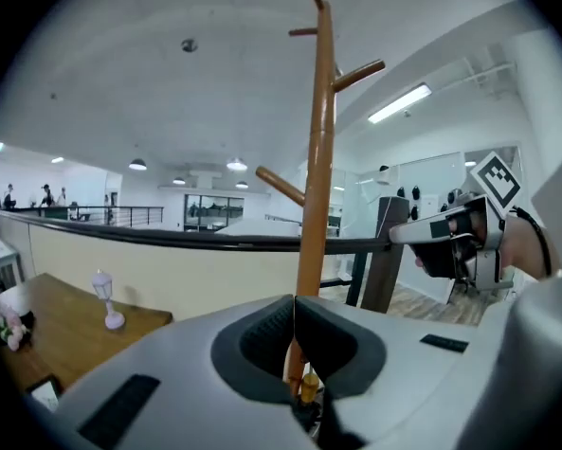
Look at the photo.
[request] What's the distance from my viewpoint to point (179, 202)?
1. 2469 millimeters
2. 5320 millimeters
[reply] 2. 5320 millimeters
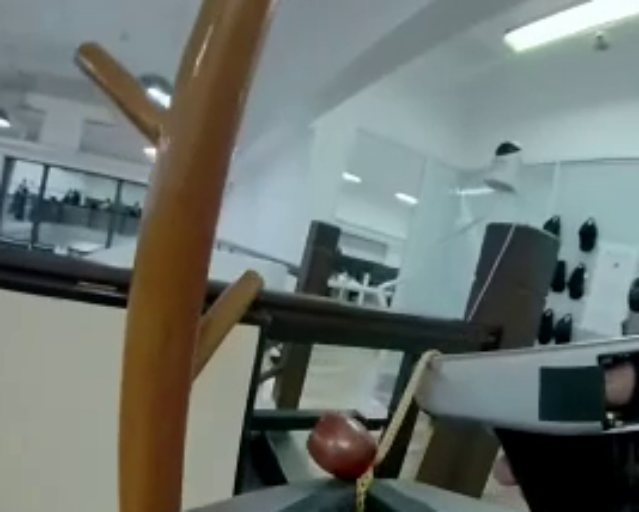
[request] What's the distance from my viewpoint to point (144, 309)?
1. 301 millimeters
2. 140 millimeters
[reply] 2. 140 millimeters
